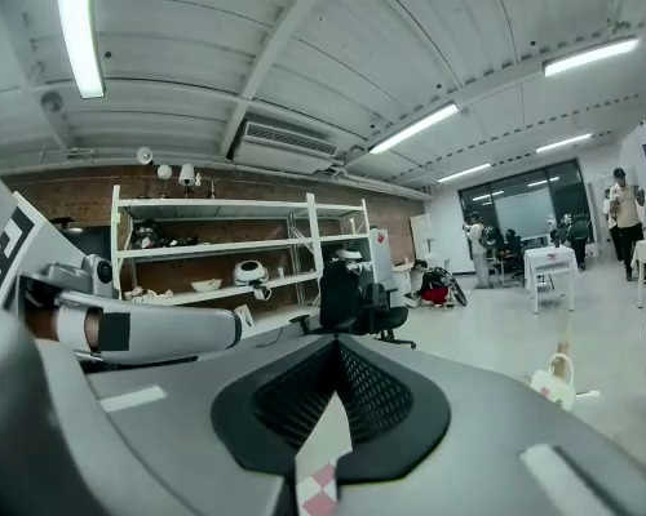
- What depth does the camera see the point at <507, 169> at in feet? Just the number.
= 11.3
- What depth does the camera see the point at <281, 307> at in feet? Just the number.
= 8.4
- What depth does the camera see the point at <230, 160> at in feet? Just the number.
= 7.0
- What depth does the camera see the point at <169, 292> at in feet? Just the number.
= 4.9
